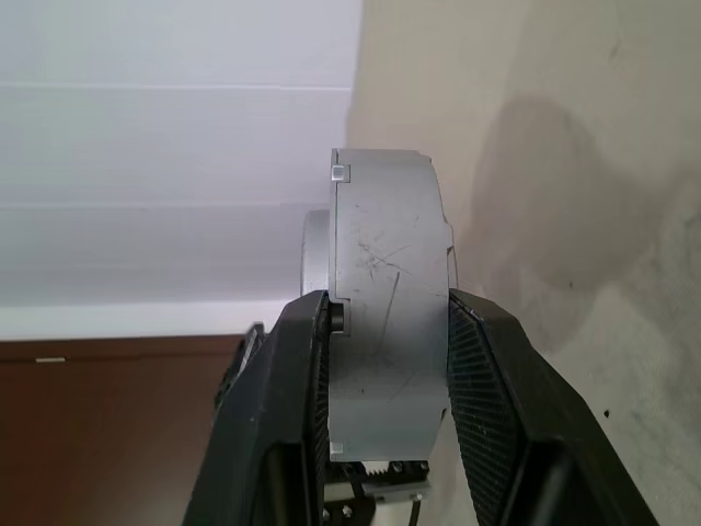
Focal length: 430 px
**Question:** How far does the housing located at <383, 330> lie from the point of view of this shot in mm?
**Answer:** 90

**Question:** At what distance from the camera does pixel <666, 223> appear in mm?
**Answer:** 106

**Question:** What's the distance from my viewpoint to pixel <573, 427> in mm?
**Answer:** 60

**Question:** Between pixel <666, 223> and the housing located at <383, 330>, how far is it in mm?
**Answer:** 78

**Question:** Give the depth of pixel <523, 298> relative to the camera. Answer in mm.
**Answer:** 180

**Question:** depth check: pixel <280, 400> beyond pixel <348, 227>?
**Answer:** No.

